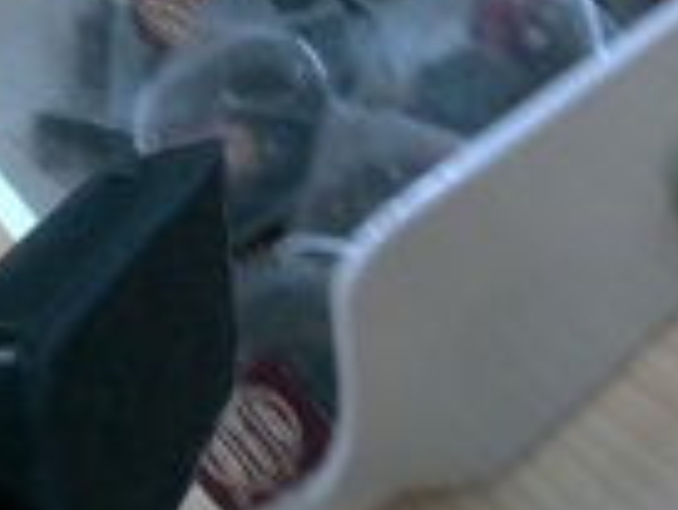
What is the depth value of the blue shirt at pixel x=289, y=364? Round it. This photo doesn't show any blue shirt.
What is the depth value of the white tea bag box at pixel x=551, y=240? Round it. 17 centimeters
